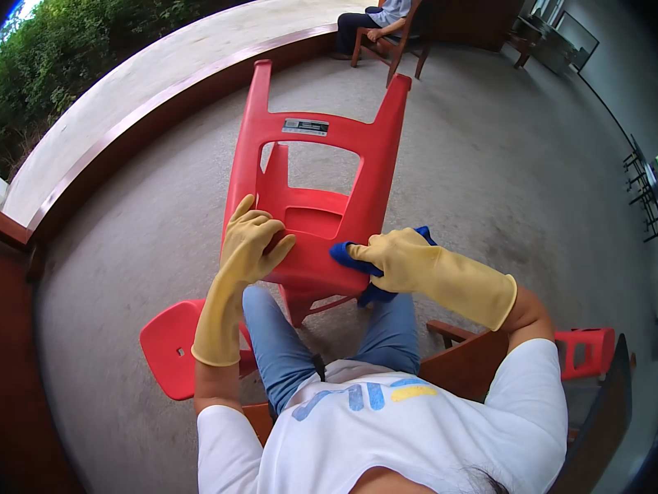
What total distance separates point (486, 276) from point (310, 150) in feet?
4.54

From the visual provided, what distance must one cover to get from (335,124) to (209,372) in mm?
471

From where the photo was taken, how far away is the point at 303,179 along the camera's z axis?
1389 mm

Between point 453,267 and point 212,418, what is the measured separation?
1.289 feet

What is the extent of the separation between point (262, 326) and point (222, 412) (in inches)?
14.61

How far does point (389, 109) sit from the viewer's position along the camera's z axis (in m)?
0.44

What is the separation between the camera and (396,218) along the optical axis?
4.326 feet

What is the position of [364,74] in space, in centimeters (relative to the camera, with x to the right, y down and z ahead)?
(32.3, -153.0, 184.5)

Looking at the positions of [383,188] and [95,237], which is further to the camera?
[95,237]

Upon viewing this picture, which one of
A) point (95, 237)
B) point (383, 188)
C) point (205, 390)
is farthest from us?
point (95, 237)

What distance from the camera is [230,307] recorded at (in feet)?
1.12

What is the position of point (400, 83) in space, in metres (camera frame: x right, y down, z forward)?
(0.158, -0.358, 0.455)

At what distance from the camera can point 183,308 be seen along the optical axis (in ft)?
2.16

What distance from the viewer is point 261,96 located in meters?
0.45

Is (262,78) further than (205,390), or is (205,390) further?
(262,78)

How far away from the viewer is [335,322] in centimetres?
115.5

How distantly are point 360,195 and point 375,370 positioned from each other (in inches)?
13.74

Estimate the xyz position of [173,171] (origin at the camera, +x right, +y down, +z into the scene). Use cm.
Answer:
(-103.8, -51.1, 140.7)

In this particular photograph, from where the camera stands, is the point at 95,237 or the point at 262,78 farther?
the point at 95,237

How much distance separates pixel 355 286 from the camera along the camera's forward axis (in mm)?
438

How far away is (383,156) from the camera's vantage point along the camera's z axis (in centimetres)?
42.8

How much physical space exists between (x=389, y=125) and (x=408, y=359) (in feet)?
1.80

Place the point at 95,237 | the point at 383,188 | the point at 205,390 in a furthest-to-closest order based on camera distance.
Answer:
the point at 95,237 → the point at 383,188 → the point at 205,390
